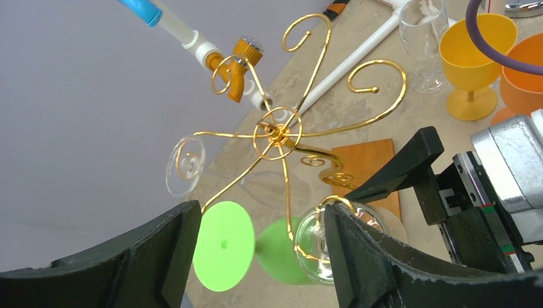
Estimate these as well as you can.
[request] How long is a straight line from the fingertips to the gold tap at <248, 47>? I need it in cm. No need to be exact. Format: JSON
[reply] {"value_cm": 28}
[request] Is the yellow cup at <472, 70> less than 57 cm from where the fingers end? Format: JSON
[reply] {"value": true}
